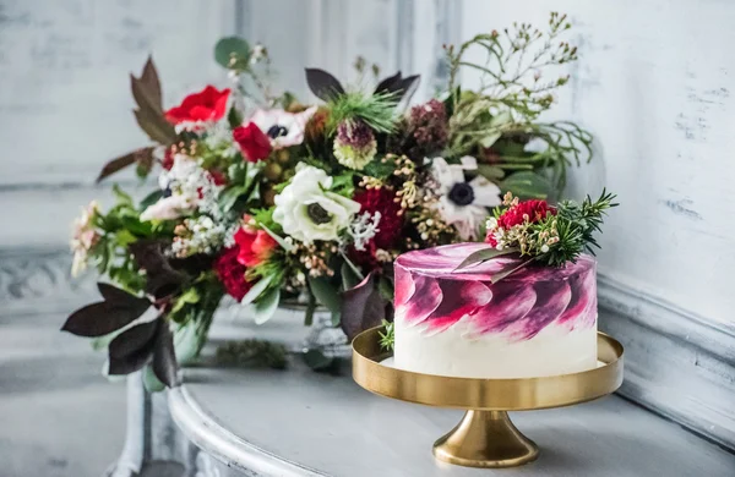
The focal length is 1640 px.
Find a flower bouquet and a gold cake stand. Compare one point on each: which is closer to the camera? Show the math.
Flower bouquet: at (314, 190), depth: about 171.7 cm
Gold cake stand: at (485, 400), depth: about 145.6 cm
Compare the depths: 145.6 < 171.7
Answer: gold cake stand
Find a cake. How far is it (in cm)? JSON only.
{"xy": [494, 314], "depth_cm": 145.4}
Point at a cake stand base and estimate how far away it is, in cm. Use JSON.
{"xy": [485, 442], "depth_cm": 154.5}
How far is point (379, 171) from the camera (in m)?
1.763
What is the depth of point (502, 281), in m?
1.452
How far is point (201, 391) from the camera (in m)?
1.767
